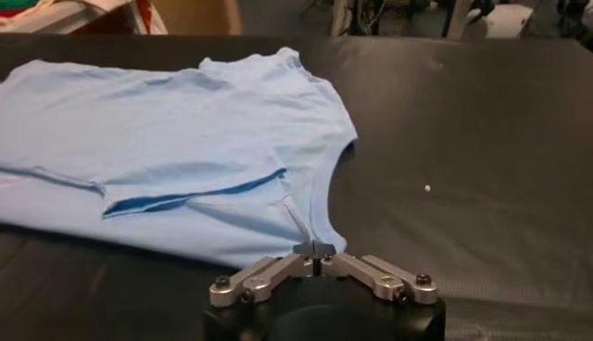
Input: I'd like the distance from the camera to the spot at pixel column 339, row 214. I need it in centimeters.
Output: 27.4 centimeters
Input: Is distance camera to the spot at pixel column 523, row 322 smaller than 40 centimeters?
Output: Yes
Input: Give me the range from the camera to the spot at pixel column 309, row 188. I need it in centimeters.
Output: 28.5 centimeters
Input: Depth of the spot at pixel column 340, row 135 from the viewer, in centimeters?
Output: 33.3 centimeters
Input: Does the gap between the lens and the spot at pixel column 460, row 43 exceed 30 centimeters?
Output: Yes
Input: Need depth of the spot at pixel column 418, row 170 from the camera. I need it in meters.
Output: 0.310 meters
